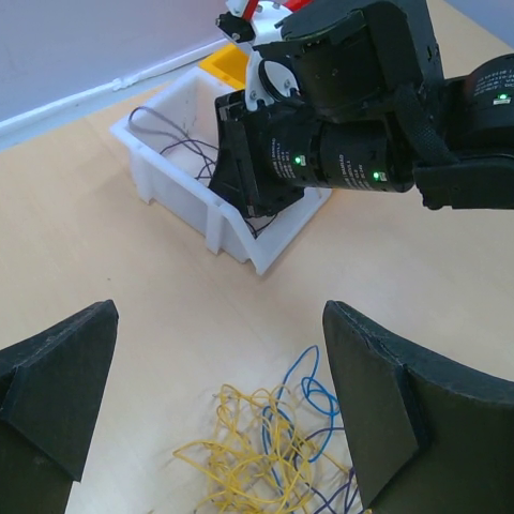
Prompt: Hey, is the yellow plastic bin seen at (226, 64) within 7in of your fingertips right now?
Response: nope

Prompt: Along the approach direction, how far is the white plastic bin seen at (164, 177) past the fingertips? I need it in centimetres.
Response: 21.3cm

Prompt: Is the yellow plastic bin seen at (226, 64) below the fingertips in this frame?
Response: nope

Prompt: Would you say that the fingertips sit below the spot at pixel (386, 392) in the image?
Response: nope

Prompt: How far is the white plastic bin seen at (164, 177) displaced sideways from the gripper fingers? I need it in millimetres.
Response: left: 57mm

